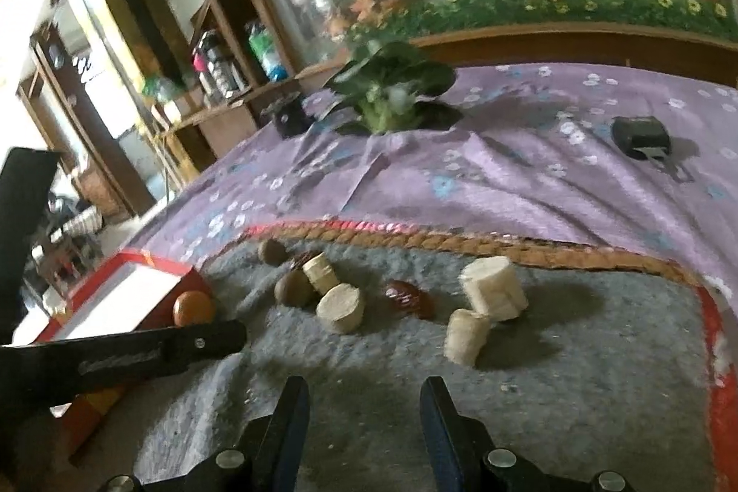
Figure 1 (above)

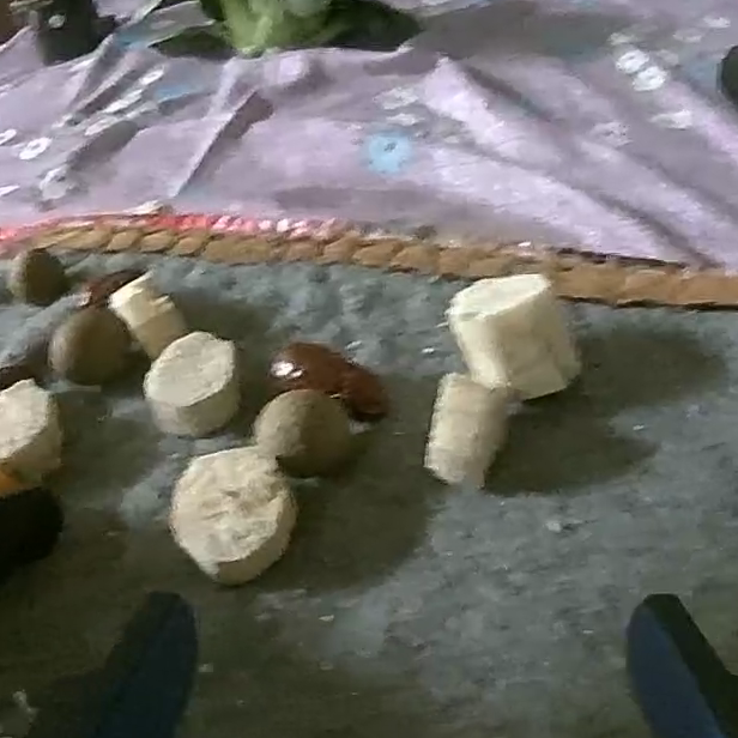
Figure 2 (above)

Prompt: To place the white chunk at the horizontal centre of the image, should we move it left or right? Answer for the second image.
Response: Right.

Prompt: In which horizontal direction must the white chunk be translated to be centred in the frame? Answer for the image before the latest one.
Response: Left.

